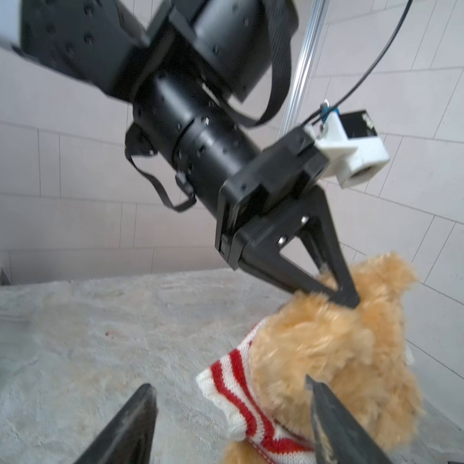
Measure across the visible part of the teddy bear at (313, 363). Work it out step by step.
Physical size ≈ 13.6 cm
Edge pixels: (197, 383), (405, 349)
Size in pixels = √((405 − 197)² + (383 − 349)²) = 211 px
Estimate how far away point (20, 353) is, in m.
0.42
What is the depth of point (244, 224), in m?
0.17
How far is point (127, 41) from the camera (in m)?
0.16
